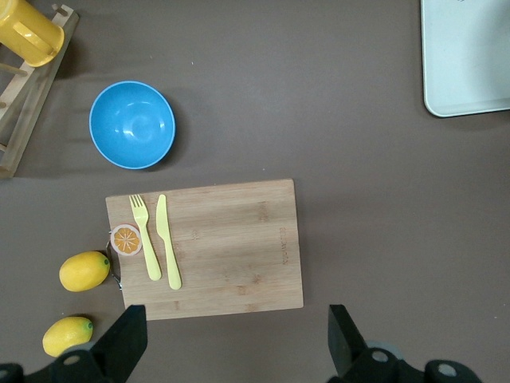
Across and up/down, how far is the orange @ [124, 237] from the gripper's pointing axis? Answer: 8.9 inches to the left, 1.8 inches down
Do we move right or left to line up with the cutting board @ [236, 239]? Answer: Left
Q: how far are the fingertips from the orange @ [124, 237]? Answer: 17.4 inches
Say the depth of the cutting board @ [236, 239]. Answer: 21.5 inches
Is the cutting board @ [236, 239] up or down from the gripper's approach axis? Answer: Down
